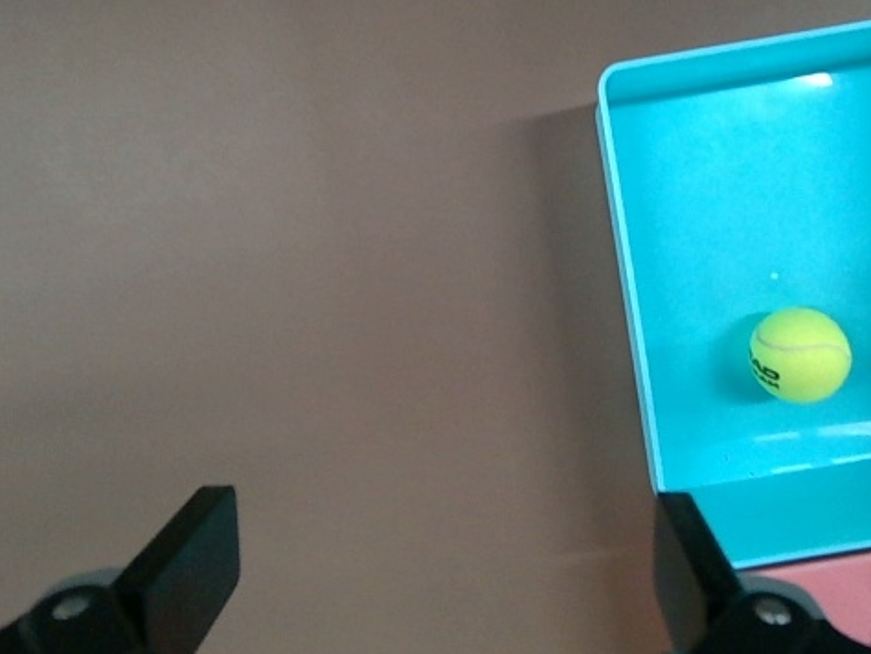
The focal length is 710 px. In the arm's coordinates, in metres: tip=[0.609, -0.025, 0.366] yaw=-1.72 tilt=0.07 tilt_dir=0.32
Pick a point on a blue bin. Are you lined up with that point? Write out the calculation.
Blue bin: at (631, 285)
Spot straight below the gripper: (495, 304)
Gap right in the image ~ 0.084 m
Gap up in the image ~ 0.023 m
Image right, in the arm's axes = (cos(yaw), sin(yaw)) = (cos(-1.72), sin(-1.72)) = (-0.149, -0.989)
Image up, in the arm's axes = (-sin(yaw), cos(yaw)) = (0.989, -0.149)
Move = gap right * image right + gap up * image up = 0.084 * (-0.149, -0.989) + 0.023 * (0.989, -0.149) = (0.010, -0.087) m
Goal = tip + move = (0.609, -0.025) + (0.010, -0.087) = (0.619, -0.112) m
Distance to move = sqrt(0.010**2 + (-0.087)**2) = 0.088 m
Lined up (within 0.02 m)? 0.088 >= 0.02, so no
